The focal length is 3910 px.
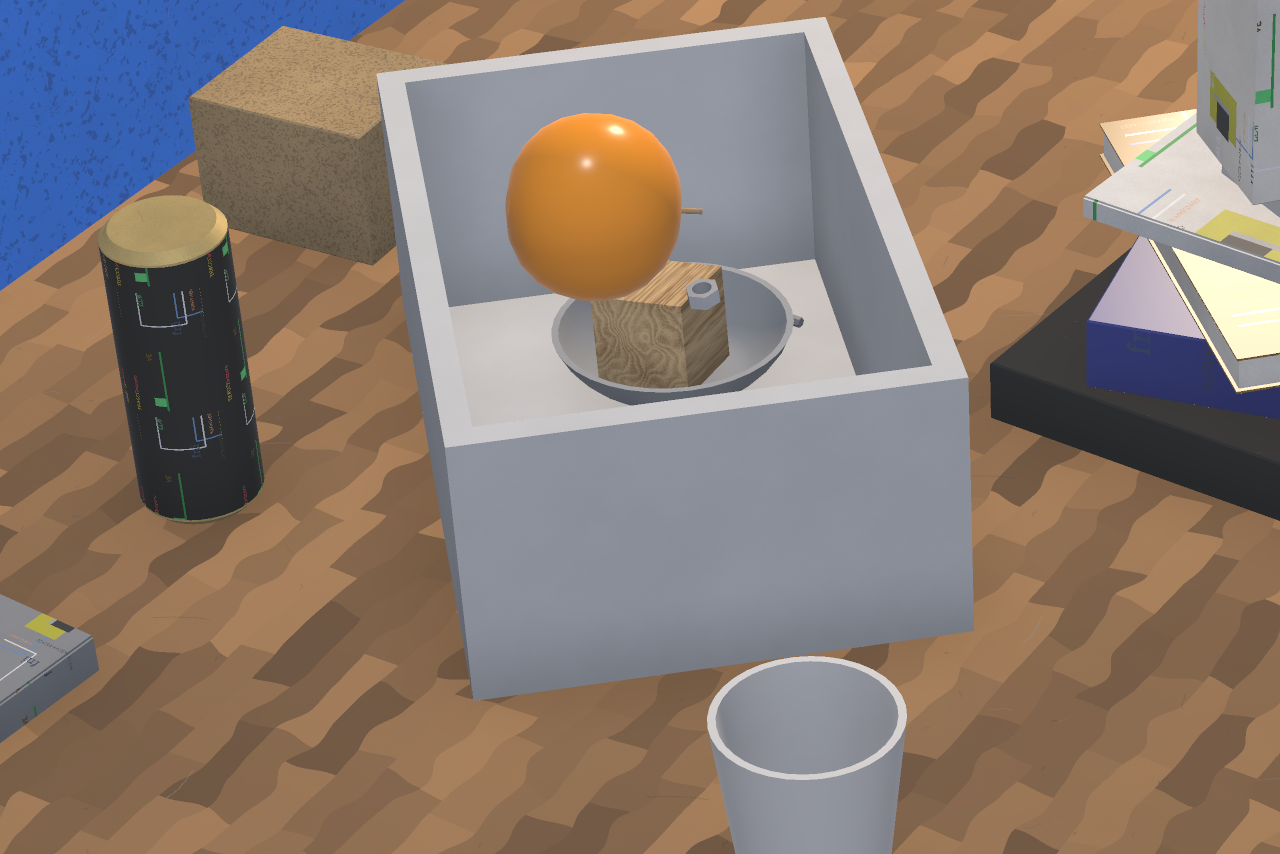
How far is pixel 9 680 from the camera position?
1.536 meters

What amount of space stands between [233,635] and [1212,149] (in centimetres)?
45.2

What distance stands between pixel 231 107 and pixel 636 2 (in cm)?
28.8

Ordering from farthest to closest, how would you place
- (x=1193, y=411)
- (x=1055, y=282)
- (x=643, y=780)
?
(x=1055, y=282), (x=1193, y=411), (x=643, y=780)

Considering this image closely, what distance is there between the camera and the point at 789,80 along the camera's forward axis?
173.3 cm

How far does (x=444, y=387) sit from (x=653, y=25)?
53.1 cm

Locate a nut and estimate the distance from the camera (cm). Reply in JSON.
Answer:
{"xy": [703, 294], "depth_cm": 164.9}

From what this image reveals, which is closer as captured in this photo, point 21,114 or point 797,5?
point 797,5

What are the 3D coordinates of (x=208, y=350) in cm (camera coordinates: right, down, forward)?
(-17.6, -3.1, 159.9)

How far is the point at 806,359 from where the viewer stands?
5.631 feet

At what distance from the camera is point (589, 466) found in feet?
4.858

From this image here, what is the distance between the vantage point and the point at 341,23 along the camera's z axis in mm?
2363

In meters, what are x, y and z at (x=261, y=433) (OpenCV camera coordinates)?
(-0.165, 0.003, 1.701)

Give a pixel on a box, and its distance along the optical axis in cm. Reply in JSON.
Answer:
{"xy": [301, 143], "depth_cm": 179.4}

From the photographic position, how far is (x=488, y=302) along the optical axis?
177.3 cm

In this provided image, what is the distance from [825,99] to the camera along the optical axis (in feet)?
5.522

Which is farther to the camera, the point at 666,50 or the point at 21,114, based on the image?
the point at 21,114

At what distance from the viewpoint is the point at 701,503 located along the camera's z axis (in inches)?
58.95

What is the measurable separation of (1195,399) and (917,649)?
0.173 metres
